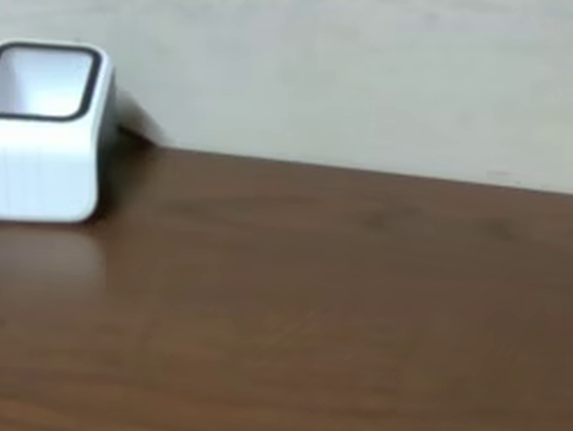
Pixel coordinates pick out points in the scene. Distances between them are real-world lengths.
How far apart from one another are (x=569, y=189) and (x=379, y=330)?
275 mm

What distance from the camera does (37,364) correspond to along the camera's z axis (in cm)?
37.8

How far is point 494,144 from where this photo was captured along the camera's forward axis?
1.938 ft

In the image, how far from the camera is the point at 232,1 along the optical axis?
1.893 feet

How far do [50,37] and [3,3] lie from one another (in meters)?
0.040

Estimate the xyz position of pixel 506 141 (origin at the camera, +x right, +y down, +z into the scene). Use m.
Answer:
(0.180, -0.060, 0.588)

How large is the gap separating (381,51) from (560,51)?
0.137 metres

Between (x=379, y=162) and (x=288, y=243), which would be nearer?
(x=288, y=243)

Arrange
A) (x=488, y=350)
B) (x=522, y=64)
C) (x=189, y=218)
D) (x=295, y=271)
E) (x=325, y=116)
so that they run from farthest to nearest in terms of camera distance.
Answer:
(x=325, y=116), (x=522, y=64), (x=189, y=218), (x=295, y=271), (x=488, y=350)

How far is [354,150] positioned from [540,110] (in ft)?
0.503

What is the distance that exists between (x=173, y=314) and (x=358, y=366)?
4.33 inches

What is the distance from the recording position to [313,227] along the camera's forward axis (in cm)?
51.8

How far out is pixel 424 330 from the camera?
1.362 ft

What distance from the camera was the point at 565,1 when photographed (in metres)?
0.536

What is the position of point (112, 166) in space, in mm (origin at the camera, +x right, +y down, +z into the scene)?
(-131, -36, 594)

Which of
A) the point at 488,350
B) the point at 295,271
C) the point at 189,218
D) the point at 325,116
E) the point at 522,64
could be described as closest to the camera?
the point at 488,350

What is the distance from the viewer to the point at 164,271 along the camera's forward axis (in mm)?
460

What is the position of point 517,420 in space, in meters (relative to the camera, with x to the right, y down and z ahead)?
(0.115, 0.102, 0.347)

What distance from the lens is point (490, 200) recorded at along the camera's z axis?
1.899 ft

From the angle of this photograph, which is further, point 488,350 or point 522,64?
point 522,64

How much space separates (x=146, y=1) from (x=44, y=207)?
7.35 inches

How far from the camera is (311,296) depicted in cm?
44.3

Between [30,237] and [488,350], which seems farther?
[30,237]
